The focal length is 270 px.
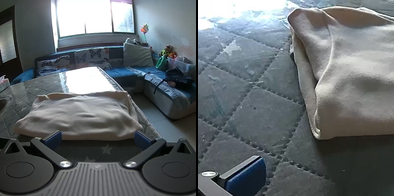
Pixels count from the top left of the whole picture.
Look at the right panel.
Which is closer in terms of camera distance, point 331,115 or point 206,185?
point 206,185

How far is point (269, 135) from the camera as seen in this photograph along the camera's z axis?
0.666 ft

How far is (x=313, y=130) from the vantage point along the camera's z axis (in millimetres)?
201

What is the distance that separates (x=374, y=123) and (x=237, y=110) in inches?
4.30

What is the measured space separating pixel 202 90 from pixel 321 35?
0.12 m

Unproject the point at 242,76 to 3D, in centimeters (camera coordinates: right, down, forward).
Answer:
(-4.9, -1.9, 24.3)

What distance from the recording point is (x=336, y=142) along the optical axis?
20.3 centimetres

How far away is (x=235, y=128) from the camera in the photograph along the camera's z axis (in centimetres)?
20.4

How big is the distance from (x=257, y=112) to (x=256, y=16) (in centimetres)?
15.0

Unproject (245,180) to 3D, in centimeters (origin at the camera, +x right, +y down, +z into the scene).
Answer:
(-2.4, 3.7, 11.7)

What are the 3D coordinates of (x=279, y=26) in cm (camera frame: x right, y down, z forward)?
(-2.0, -8.2, 30.7)

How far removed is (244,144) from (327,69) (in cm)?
8.9

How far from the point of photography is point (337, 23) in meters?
0.27

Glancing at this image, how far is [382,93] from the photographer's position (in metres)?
0.21

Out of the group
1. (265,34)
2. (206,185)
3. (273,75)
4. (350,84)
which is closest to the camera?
(206,185)

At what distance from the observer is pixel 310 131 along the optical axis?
0.685ft

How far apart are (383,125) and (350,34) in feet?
0.37

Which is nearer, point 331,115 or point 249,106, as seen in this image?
point 331,115

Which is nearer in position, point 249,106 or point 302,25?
point 249,106

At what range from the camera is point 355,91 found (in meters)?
0.21

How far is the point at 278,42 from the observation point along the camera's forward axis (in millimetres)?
284

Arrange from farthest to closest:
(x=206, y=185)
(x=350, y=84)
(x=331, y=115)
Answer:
(x=350, y=84), (x=331, y=115), (x=206, y=185)

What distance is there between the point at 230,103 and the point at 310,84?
6.9 centimetres
